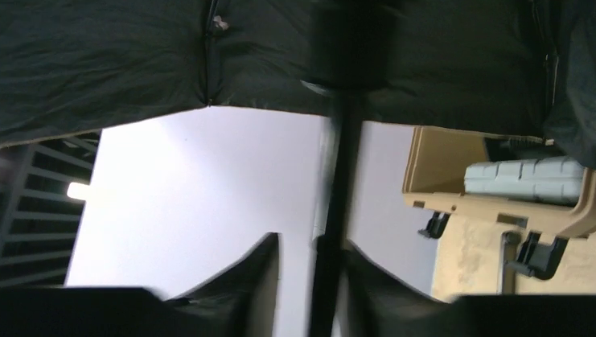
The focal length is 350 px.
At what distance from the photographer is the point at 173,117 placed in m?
0.95

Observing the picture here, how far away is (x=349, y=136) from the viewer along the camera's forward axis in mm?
101

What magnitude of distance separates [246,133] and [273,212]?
22.5 centimetres

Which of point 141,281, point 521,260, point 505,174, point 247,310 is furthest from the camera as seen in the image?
point 141,281

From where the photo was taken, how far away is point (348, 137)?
0.331ft

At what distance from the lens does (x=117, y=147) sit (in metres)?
0.94

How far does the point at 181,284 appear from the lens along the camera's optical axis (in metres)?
0.90

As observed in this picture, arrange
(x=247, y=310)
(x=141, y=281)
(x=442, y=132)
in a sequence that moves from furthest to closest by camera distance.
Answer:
(x=141, y=281) > (x=442, y=132) > (x=247, y=310)

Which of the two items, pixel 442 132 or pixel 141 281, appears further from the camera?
pixel 141 281

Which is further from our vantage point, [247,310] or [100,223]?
[100,223]

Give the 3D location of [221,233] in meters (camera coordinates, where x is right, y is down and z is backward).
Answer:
(-0.199, 0.170, -0.916)

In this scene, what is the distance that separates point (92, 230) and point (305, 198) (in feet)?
1.84

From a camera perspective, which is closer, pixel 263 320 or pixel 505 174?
pixel 263 320

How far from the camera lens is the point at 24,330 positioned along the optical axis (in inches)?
1.25

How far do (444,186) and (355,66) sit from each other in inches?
26.54

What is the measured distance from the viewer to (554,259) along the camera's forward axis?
0.35 metres

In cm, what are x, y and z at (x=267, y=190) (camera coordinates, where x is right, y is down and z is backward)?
(-8.0, 5.8, -92.9)

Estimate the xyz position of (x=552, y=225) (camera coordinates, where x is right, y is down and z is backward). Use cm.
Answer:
(23.9, 5.4, -31.6)

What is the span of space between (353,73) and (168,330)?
0.269ft

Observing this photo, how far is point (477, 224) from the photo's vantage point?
72.3 cm

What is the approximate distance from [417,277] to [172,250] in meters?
0.65

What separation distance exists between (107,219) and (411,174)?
0.77m

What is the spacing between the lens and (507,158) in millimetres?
570
